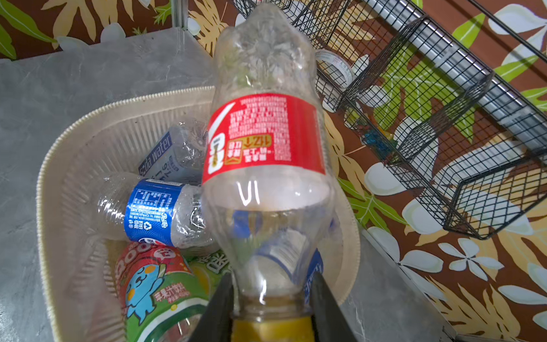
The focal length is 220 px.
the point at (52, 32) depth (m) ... 0.515
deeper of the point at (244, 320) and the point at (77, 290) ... point at (77, 290)
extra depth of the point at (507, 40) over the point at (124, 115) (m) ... 0.072
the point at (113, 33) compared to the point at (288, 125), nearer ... point at (288, 125)
